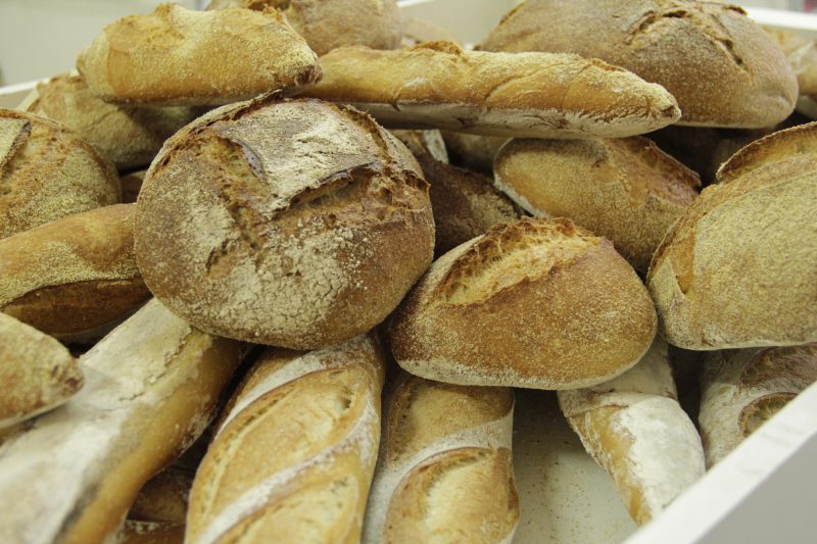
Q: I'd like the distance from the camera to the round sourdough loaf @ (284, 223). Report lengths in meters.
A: Its depth is about 0.694 meters.
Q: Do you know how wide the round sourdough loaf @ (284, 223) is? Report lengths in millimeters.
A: About 212 millimeters, judging by the image.
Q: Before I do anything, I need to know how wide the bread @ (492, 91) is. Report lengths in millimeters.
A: About 66 millimeters, judging by the image.
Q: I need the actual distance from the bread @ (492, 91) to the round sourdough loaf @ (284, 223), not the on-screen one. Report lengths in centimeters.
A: Looks like 22.0 centimeters.
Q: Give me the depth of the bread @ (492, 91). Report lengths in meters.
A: Depth: 0.802 meters.
